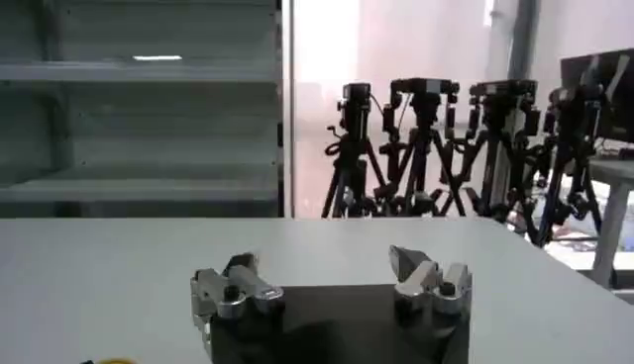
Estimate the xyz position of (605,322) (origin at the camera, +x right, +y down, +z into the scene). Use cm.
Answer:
(28.0, 13.2, 32.0)

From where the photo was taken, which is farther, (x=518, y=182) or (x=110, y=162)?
(x=110, y=162)

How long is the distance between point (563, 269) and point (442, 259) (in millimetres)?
151

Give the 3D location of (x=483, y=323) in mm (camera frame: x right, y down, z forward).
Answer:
(158, 132, 316)

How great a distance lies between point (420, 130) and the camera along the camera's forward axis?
3.926 ft

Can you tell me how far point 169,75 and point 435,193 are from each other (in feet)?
3.377

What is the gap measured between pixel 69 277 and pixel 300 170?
1.154 metres

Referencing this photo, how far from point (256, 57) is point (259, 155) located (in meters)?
0.399

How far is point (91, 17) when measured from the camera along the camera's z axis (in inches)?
50.21

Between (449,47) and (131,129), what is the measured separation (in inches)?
57.76

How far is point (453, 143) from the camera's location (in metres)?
1.284

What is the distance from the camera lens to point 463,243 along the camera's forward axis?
49.9 centimetres

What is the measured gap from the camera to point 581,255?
1749mm

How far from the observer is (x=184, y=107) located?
133.3cm

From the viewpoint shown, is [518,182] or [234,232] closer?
[234,232]

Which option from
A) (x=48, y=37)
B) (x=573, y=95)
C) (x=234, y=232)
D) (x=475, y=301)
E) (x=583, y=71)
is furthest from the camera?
(x=583, y=71)

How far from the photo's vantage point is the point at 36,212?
1229mm

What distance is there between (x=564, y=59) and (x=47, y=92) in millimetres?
2274

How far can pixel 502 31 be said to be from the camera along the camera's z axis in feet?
5.073

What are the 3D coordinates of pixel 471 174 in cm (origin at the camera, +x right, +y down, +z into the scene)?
(64.7, -6.0, 141.1)

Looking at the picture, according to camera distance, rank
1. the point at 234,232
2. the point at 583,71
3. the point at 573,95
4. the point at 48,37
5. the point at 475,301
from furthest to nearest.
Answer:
the point at 583,71
the point at 48,37
the point at 573,95
the point at 234,232
the point at 475,301

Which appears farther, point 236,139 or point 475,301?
point 236,139

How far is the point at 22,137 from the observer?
1161mm
